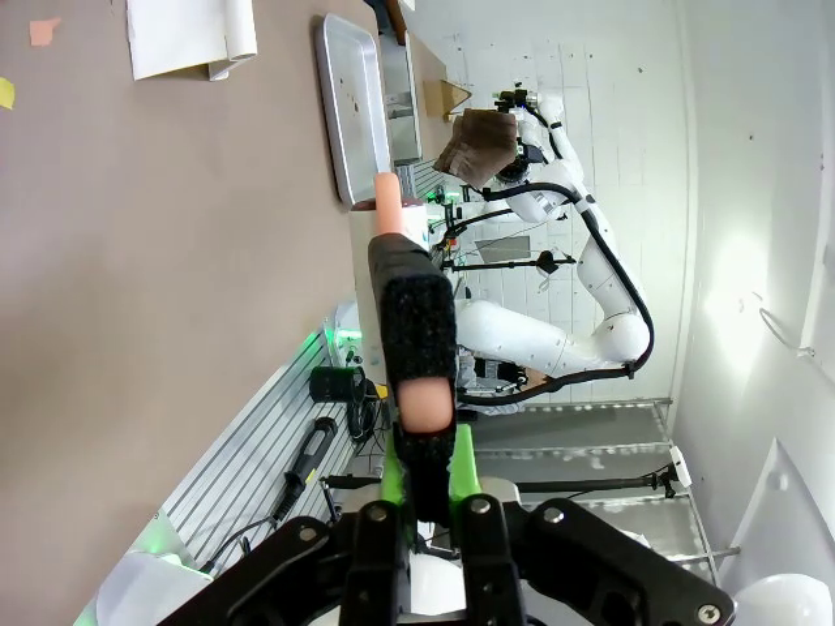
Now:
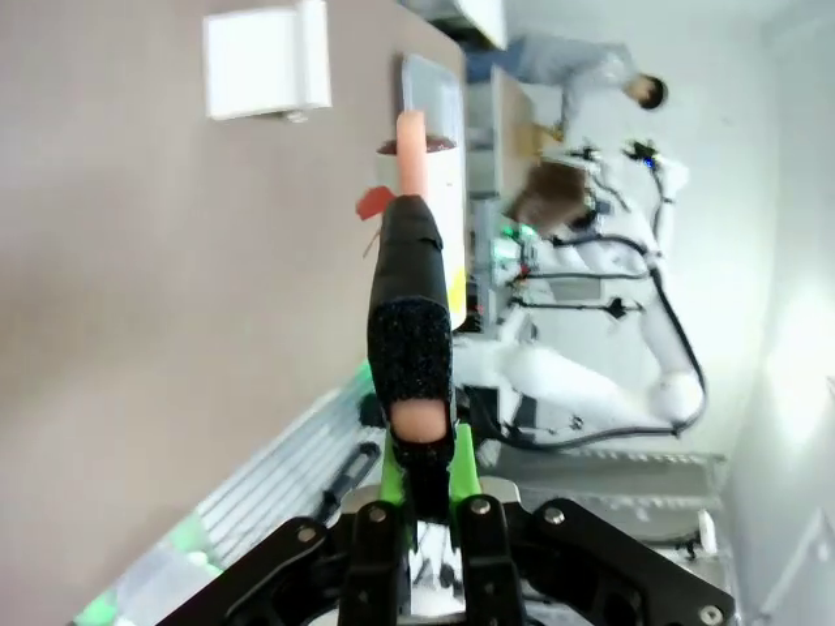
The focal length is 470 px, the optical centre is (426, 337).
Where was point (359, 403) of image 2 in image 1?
[308, 377]
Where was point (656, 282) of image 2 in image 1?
[591, 227]
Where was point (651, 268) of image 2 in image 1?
[584, 213]
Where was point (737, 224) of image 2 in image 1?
[659, 170]
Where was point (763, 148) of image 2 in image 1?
[681, 93]
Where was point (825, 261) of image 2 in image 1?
[752, 197]
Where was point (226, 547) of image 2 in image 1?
[197, 544]
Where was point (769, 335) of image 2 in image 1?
[701, 274]
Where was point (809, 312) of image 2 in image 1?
[740, 247]
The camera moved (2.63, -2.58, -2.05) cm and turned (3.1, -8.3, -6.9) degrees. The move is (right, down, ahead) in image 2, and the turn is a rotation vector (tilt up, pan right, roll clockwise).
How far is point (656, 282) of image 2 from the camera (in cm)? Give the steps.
Same point in image 1: (591, 227)
Lens distortion: too large to triangulate
Estimated depth ≈ 103.3 cm
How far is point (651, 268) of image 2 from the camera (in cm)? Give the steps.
Same point in image 1: (584, 213)
Lens distortion: too large to triangulate
Estimated depth ≈ 104.5 cm
